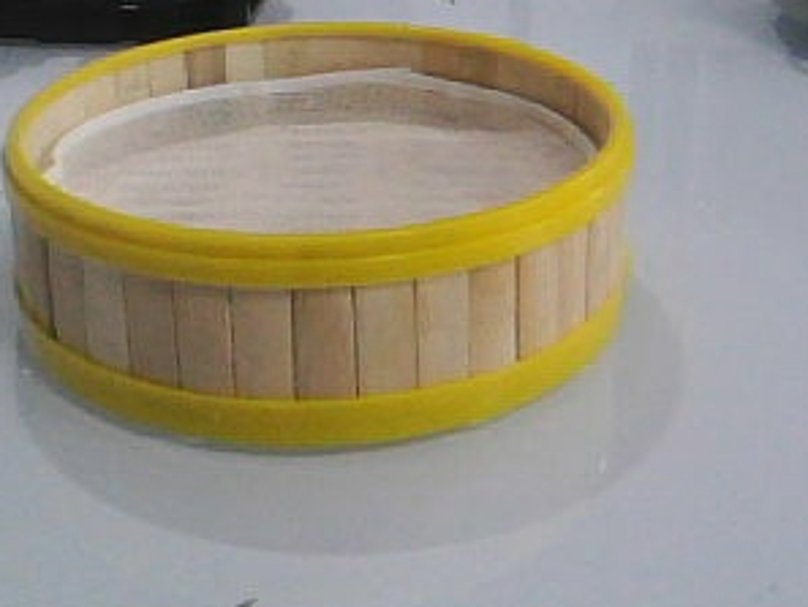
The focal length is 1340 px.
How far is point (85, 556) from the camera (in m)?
0.362
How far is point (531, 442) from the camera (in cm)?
41.1
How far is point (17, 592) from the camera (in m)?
0.350
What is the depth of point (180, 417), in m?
0.402
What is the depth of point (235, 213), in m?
0.487
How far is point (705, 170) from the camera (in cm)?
60.2
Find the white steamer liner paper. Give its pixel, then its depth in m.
(311, 151), 0.546 m
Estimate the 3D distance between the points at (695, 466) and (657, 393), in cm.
3.9
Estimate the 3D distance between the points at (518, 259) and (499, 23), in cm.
44.7
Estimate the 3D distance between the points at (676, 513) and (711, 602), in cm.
3.9
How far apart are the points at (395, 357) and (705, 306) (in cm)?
14.5
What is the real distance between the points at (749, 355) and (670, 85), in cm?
28.1
